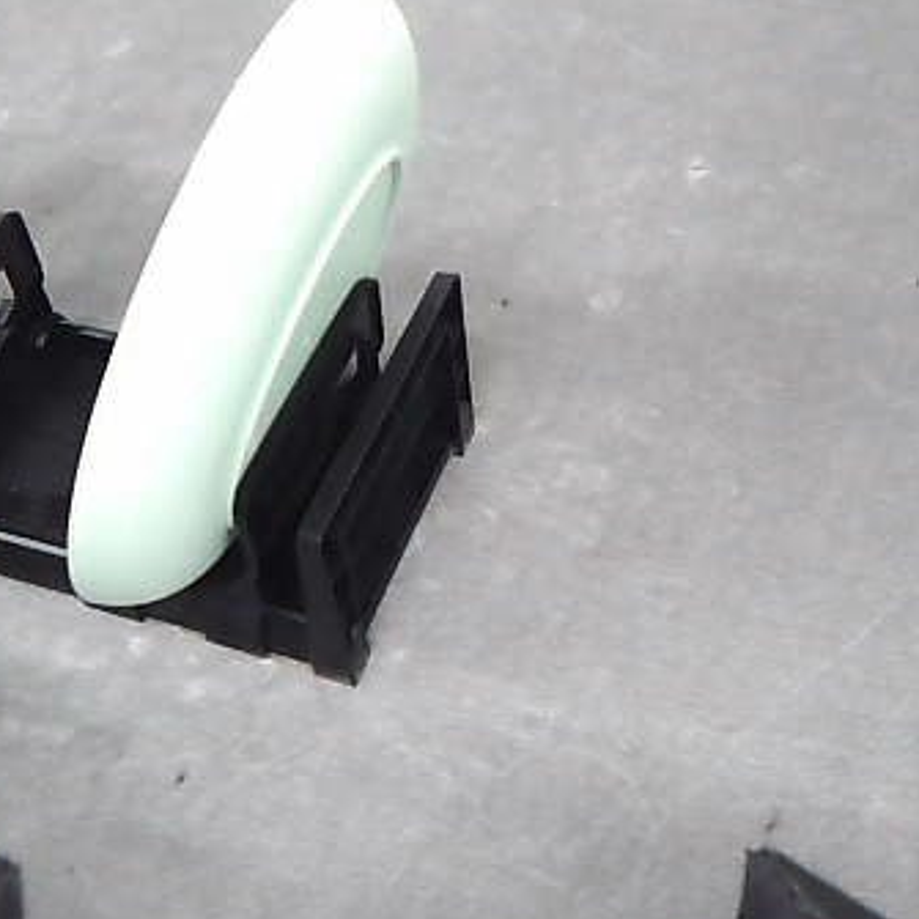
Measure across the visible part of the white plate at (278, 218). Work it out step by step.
Actual size ~ 18.4 cm
Edges: (91, 602), (392, 1)
Size in the image = sqrt((392 - 91)**2 + (602 - 1)**2) = 672 px
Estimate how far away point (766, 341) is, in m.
0.483
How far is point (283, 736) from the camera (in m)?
0.409
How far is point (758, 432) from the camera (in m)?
0.458
